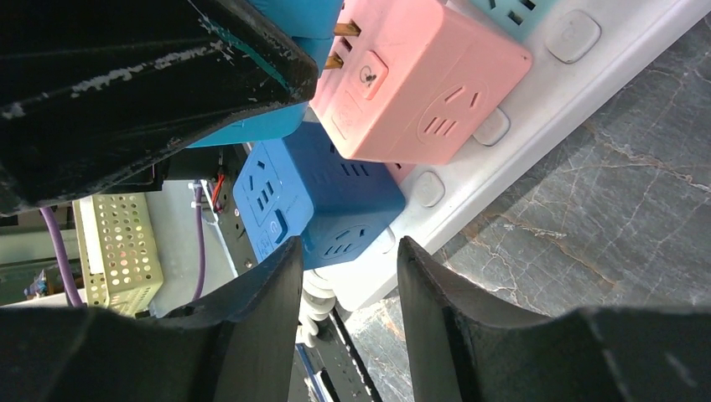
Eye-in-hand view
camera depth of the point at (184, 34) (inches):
3
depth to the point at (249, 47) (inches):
3
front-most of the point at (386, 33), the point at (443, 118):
point at (386, 33)
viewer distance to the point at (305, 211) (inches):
6
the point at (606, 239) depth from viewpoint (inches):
6
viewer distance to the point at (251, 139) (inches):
5
